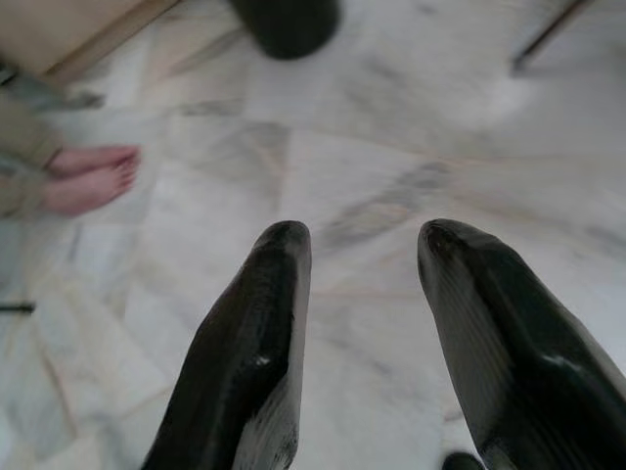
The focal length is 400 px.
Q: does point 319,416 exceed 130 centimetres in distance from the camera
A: No
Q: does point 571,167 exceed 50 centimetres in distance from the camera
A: Yes
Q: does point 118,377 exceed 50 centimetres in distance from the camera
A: Yes
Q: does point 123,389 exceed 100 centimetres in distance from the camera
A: No
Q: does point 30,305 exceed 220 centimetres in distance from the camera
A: No
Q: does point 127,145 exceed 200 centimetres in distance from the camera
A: No
